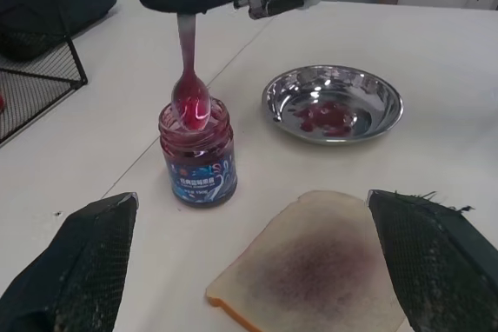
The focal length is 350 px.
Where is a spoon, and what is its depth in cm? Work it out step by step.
Position in the image: (189, 83)
Edge pixels: (190, 16), (190, 129)
Span in the image = 129 - 16 = 113 px
Actual span ≈ 7.5 cm
Distance = focal length · actual span / span in the image = 350 · 7.5 / 113 = 23.2 cm
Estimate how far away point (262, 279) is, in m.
0.232
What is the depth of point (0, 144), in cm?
38.6
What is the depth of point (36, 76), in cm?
50.5
